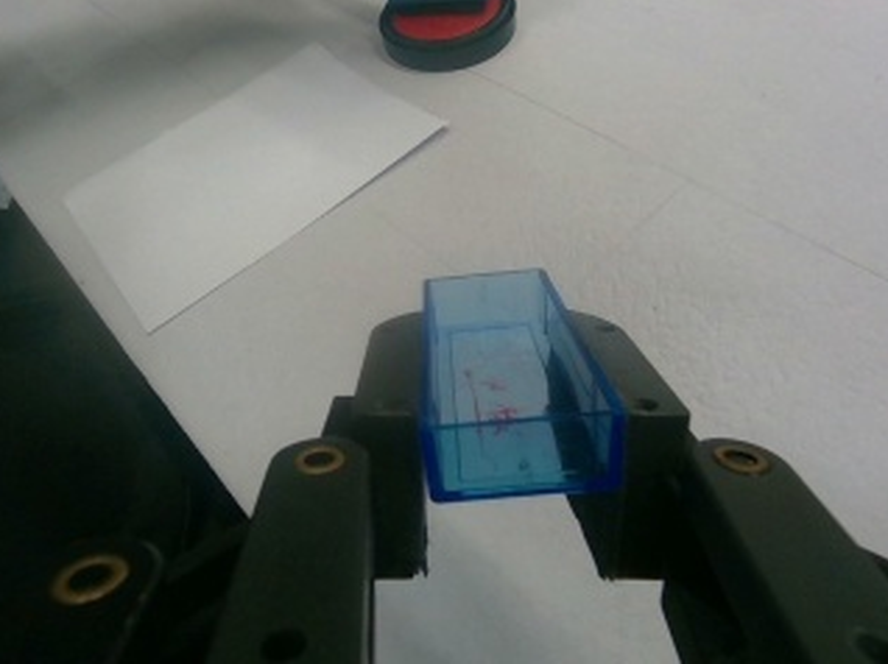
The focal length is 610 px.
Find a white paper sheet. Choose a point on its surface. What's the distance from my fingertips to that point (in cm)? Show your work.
Where the fingertips would meet: at (485, 363), depth ≈ 11.2 cm
White paper sheet: at (205, 199), depth ≈ 26.9 cm
Ahead = object depth − fingertip depth = 26.9 − 11.2 = 15.7 cm
Right of the fingertips ≈ -11.2 cm
Down from the fingertips ≈ -6.4 cm
Straight-line distance = √(ahead² + right² + down²) = √(15.7² + (-11.2)² + (-6.4)²) = 20.3 cm
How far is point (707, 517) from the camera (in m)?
0.064
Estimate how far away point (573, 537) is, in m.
0.169
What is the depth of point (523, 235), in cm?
23.2
